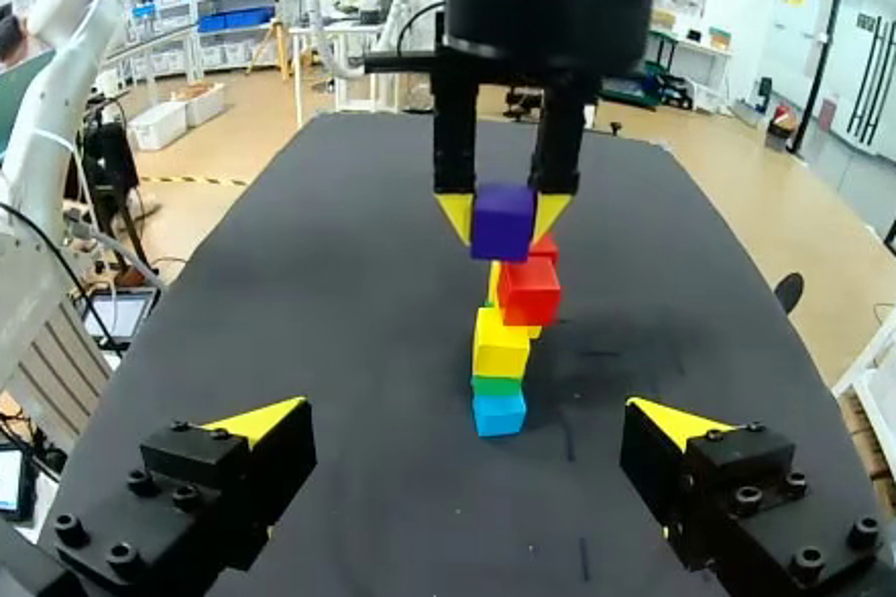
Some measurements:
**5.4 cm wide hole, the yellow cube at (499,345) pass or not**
Yep.

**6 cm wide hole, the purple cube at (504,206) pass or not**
Yep.

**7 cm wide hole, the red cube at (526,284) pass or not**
Yep.

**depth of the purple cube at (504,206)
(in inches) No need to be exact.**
8

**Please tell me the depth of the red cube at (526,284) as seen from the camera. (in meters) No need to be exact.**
0.24

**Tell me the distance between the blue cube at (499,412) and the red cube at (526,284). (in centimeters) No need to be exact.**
9

